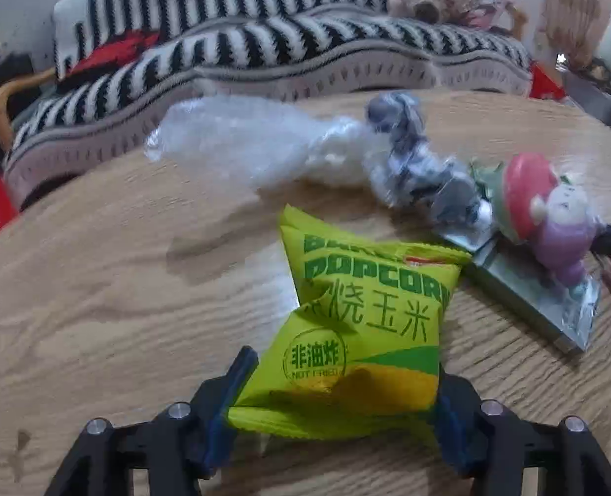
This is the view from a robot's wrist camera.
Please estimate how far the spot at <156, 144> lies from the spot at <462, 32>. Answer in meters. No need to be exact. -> The distance is about 0.94 m.
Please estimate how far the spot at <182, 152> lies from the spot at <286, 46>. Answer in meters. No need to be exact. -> The distance is about 0.59 m.
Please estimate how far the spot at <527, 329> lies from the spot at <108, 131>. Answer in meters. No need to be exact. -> The distance is about 0.78 m.
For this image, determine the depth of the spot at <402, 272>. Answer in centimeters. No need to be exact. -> It's 9 cm away.
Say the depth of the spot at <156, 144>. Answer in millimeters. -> Maybe 142 mm.
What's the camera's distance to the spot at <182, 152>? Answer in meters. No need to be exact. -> Close to 0.15 m.
